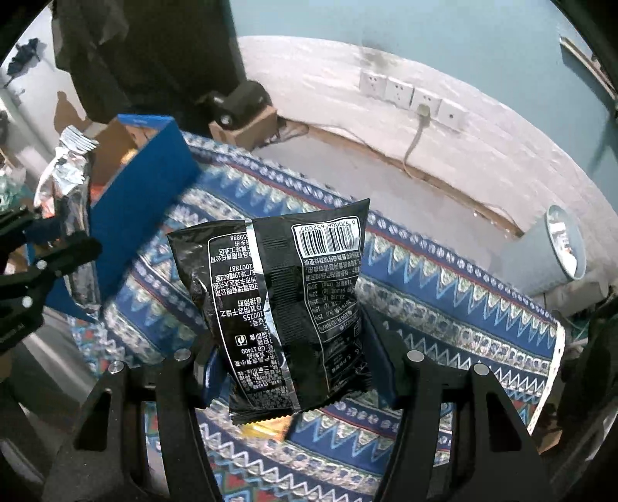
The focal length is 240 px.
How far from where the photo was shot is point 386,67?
1.652 feet

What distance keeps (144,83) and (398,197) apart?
92.0 cm

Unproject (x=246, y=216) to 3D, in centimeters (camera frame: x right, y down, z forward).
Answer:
(-6.8, -4.2, 29.9)

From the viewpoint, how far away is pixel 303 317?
0.084 metres

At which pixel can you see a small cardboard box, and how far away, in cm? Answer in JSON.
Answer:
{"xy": [256, 131], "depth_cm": 83.7}

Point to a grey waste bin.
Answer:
[556,251]

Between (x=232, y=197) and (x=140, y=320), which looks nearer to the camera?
(x=140, y=320)

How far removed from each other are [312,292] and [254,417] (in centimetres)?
6.3

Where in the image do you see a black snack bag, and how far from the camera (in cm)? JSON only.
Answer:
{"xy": [281, 301], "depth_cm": 8.2}

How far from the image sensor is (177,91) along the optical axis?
1.991ft

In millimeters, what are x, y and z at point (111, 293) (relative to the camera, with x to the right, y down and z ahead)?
(-272, 63, 263)

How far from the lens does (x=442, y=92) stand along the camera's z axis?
46.4 cm

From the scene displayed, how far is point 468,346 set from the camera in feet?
0.705

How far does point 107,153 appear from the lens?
1.103 feet

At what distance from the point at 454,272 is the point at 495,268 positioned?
2.030 ft

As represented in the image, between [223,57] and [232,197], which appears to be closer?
[232,197]

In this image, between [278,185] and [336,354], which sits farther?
[278,185]

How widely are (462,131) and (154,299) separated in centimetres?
83.0

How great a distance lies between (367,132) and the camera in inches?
29.78

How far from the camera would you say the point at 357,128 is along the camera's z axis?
76.7 centimetres
